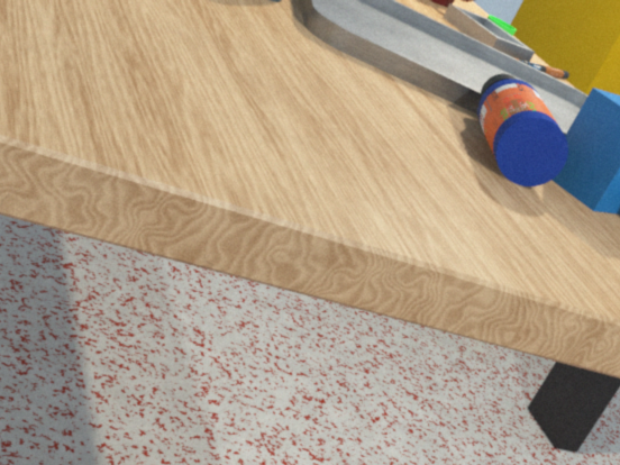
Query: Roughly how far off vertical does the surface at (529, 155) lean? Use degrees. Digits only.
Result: 0
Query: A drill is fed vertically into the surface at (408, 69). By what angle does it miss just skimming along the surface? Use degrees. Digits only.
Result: 0
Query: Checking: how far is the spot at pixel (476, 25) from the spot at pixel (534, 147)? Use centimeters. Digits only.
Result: 45.4
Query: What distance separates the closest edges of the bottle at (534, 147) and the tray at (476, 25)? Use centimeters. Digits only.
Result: 30.0
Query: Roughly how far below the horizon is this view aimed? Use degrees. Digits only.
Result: 21
